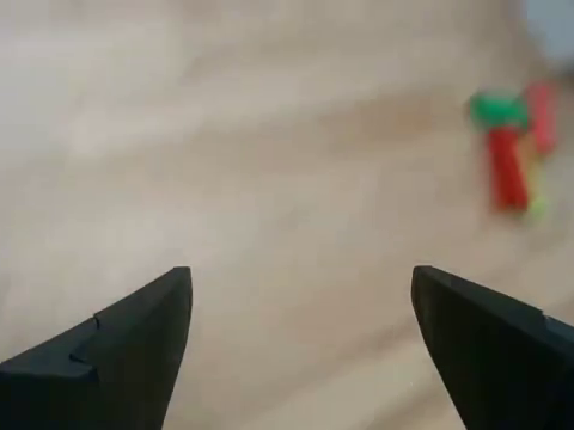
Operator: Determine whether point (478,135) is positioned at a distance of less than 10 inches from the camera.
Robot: No.
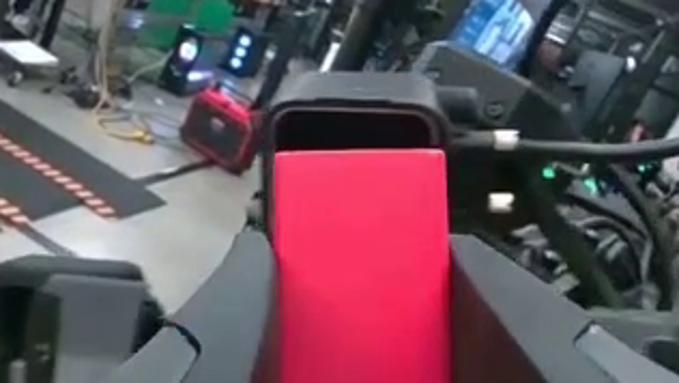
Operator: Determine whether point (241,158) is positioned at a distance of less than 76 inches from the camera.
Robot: No.
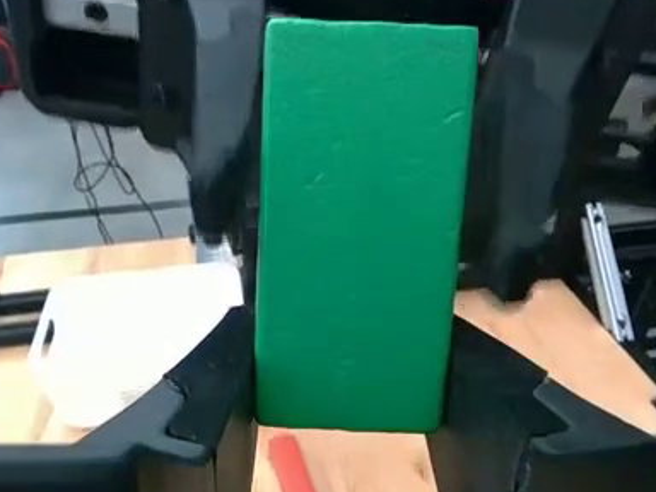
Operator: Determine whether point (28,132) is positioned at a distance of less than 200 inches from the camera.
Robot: Yes.
